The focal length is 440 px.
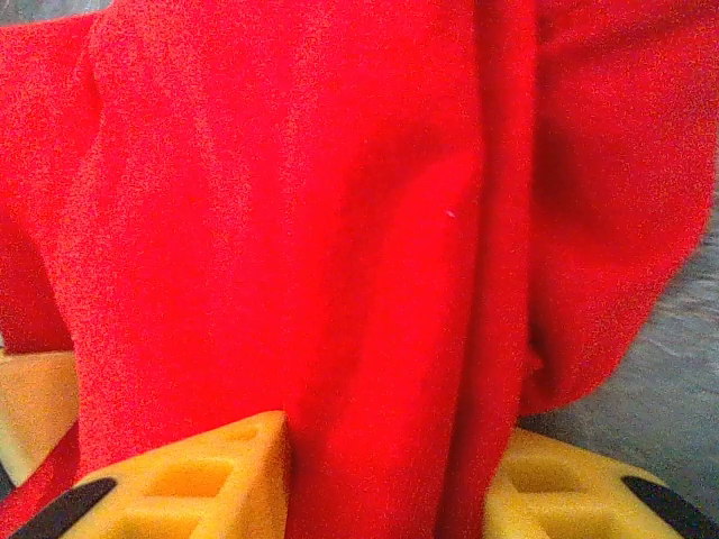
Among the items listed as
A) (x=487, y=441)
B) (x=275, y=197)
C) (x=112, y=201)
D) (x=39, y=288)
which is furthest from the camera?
(x=39, y=288)

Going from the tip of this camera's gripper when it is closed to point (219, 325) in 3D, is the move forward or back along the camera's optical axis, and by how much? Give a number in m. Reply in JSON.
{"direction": "forward", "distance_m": 0.019}

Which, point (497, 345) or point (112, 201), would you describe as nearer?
point (497, 345)

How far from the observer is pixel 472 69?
0.239 ft

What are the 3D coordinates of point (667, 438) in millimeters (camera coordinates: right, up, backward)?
(50, -28, -71)

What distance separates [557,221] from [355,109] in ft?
0.133

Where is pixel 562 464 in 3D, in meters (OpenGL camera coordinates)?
(0.031, -0.031, -0.069)

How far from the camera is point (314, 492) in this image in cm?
7.8

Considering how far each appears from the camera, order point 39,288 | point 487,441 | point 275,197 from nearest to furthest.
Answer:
point 487,441, point 275,197, point 39,288

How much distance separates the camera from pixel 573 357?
74mm

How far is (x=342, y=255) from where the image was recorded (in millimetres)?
79

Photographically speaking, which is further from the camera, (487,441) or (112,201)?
(112,201)

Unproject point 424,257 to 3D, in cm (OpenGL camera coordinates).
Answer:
(1.0, 0.1, -7.3)

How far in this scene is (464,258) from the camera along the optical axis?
0.071m

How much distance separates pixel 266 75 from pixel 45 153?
0.104m

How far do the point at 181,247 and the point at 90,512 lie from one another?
7.9cm

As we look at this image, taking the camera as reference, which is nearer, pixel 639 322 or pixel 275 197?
pixel 639 322

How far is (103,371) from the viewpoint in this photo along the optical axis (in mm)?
125

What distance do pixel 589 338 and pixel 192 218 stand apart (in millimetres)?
102

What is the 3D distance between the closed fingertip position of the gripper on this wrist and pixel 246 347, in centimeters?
3.5

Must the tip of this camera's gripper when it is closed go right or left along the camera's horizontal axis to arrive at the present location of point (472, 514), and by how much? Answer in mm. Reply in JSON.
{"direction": "right", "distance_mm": 17}

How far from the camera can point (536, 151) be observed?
0.078m

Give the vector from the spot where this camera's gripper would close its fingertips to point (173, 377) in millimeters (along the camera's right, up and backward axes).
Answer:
(-51, 6, -22)

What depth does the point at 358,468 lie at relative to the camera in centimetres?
7.3

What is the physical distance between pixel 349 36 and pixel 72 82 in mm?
122

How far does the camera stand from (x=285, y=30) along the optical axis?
0.099m
